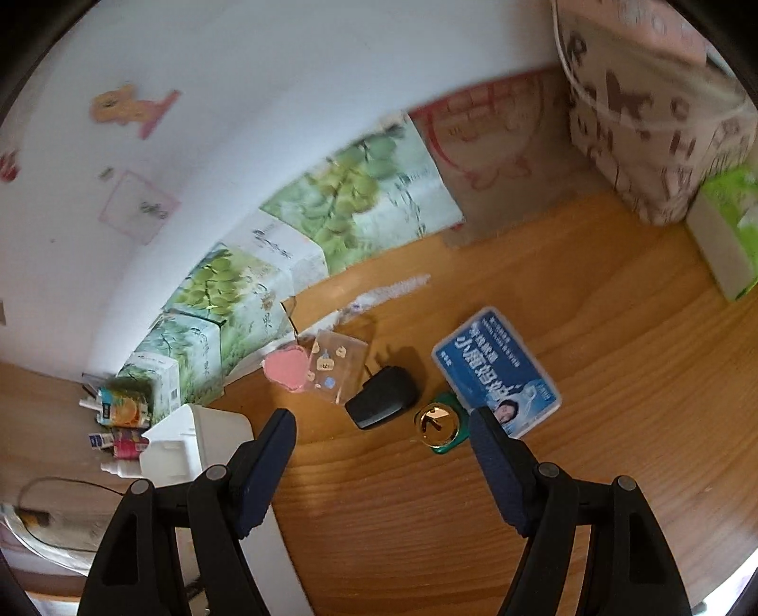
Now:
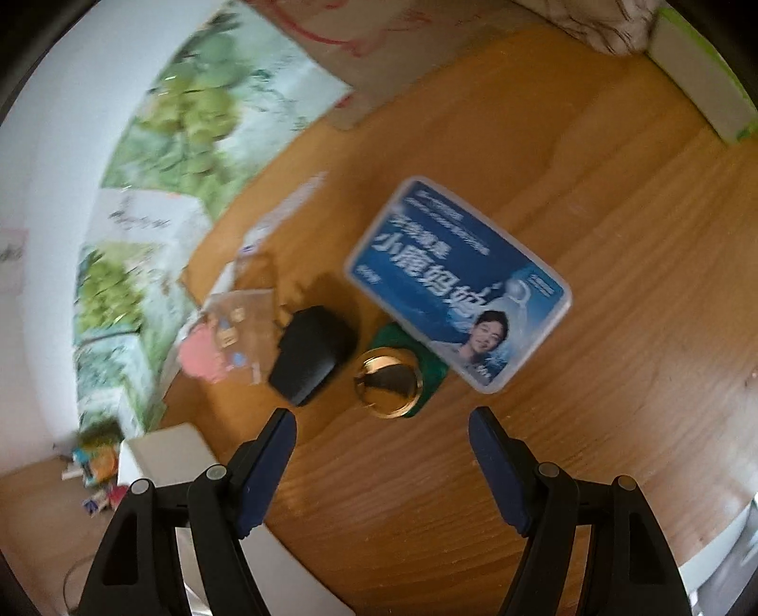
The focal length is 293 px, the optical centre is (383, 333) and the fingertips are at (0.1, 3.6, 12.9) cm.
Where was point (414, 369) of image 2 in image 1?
[456, 422]
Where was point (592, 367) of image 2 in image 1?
[569, 454]
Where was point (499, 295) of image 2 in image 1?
[517, 392]
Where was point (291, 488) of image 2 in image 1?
[321, 491]
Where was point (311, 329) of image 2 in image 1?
[391, 380]
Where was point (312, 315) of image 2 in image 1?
[394, 371]
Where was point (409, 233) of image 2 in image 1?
[477, 341]
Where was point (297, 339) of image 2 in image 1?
[378, 384]
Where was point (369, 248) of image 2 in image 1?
[451, 343]
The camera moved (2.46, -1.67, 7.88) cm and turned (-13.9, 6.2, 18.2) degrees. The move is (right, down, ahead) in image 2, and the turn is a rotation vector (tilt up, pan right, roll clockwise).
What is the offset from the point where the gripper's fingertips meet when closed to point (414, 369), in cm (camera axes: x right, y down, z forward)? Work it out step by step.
Same point in image 1: (456, 422)
Lens distortion: too large to triangulate
Depth: about 11.6 cm
Right of the camera = (x - centre x) * depth / focal length = (414 - 383) * 11.6 / 293 = 1.2 cm
Down from the camera = (y - centre y) * depth / focal length = (369 - 333) * 11.6 / 293 = 1.4 cm
From the fingertips = (right, down, depth) - fingertips = (1.2, 1.4, 11.6) - (0.1, 3.6, 12.9) = (1.1, -2.2, -1.3) cm
Between the fingers? no
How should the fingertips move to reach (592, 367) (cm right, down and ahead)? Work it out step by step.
Same point in image 1: (569, 454)
Lens distortion: too large to triangulate
Depth: about 12.7 cm
Right of the camera: about 11.2 cm
Down from the camera: about 1.8 cm
From the fingertips = (right, down, depth) - fingertips = (11.2, 1.8, 12.7) - (0.1, 3.6, 12.9) = (11.1, -1.8, -0.2) cm
Between the fingers? no
